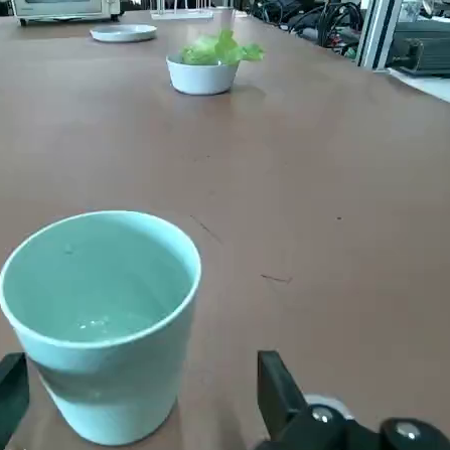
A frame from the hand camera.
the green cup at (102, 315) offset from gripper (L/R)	Left: 1.0 inches
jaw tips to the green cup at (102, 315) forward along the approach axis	2.0 inches
